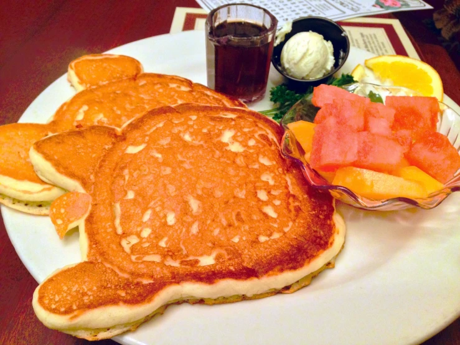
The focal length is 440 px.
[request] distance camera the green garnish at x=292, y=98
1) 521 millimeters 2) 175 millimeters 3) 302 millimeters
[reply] 3
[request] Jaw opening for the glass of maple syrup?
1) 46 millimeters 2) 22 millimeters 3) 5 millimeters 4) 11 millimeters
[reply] 1
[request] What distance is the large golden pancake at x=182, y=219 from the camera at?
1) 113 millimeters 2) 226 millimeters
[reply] 2
